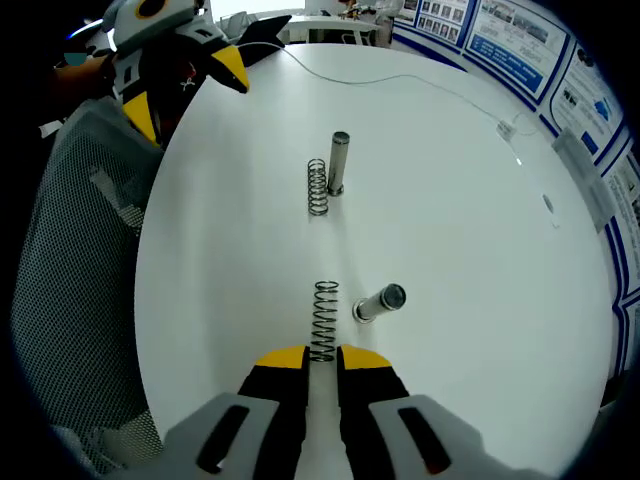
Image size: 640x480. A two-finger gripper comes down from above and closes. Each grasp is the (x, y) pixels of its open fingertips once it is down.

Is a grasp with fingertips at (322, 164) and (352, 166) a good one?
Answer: Yes

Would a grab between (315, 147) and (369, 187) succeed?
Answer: Yes

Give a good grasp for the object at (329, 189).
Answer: [[315, 166], [358, 166]]

